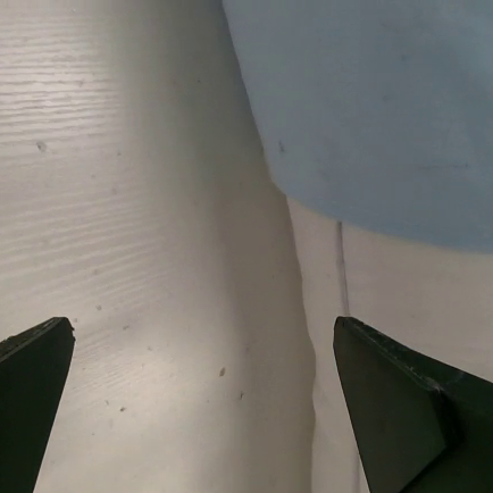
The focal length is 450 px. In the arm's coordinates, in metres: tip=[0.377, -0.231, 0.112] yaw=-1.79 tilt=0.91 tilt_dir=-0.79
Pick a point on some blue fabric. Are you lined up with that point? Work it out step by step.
Blue fabric: pixel (416, 118)
Going straight down, the gripper lands at: (95, 285)
Offset right in the image ≈ 0.082 m
Offset up in the image ≈ 0.072 m
Image right, in the arm's axes = (cos(yaw), sin(yaw)) = (cos(-1.79), sin(-1.79)) = (-0.217, -0.976)
Image up, in the arm's axes = (-sin(yaw), cos(yaw)) = (0.976, -0.217)
Move = offset right × image right + offset up × image up = 0.082 × (-0.217, -0.976) + 0.072 × (0.976, -0.217) = (0.052, -0.096) m
Target = tip + move = (0.377, -0.231) + (0.052, -0.096) = (0.429, -0.327) m
Distance to move = √(0.052² + (-0.096)²) = 0.109 m
Lined up (within 0.02 m)? 0.109 ≥ 0.02, so no
